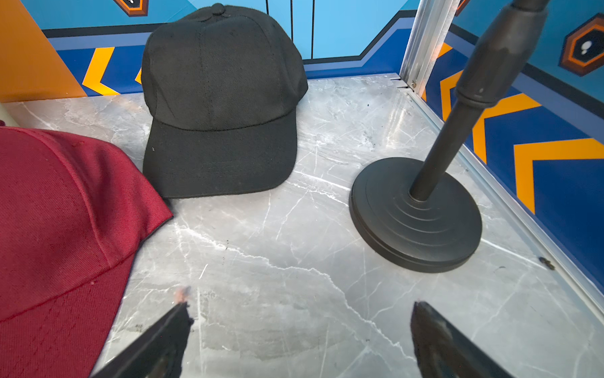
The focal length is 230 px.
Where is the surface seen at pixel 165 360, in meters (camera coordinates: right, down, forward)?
(-0.049, 0.057, 0.082)

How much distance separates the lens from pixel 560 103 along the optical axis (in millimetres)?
238

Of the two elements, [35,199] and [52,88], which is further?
[52,88]

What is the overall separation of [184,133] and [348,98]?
0.794 feet

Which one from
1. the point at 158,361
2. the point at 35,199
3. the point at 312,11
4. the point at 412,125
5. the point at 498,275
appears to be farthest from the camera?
the point at 312,11

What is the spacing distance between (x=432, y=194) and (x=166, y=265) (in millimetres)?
238

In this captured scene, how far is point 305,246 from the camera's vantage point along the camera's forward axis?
0.198 meters

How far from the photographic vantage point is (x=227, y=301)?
17.0 centimetres

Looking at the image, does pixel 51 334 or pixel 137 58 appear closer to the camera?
pixel 51 334

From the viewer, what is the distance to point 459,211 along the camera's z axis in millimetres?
200

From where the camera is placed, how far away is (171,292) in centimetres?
17.3

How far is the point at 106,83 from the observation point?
1.248 ft

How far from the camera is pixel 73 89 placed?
0.380 meters

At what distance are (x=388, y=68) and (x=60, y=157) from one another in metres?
0.491

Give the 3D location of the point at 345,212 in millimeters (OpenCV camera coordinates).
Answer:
(42, 21, 222)

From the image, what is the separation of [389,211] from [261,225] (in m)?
0.116

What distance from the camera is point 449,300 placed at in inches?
6.76

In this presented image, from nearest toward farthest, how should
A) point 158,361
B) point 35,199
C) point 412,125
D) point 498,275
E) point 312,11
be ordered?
point 158,361 → point 35,199 → point 498,275 → point 412,125 → point 312,11

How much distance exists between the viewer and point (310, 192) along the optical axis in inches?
9.32

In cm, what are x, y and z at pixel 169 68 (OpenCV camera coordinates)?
(-13.9, -11.9, 23.5)

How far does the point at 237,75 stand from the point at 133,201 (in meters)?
0.149

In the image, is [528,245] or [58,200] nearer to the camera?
[58,200]

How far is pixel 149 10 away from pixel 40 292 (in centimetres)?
35.9
